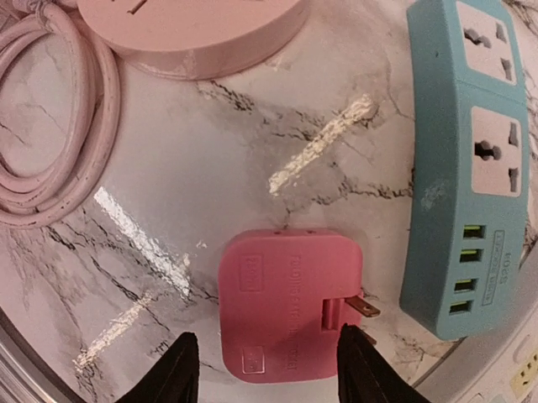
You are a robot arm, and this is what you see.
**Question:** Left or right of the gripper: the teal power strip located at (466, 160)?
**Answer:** The lateral correction needed for the teal power strip located at (466, 160) is to the right.

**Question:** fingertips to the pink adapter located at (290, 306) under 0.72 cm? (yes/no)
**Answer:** No

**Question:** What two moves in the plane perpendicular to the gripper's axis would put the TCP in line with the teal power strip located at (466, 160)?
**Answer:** The in-plane displacement from the gripper axis to the teal power strip located at (466, 160) amounts to 0.075 m to the right and 0.062 m up.

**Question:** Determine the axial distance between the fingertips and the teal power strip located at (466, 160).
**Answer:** Along the tool axis, the teal power strip located at (466, 160) sits beyond the tool tip by 0.024 m.

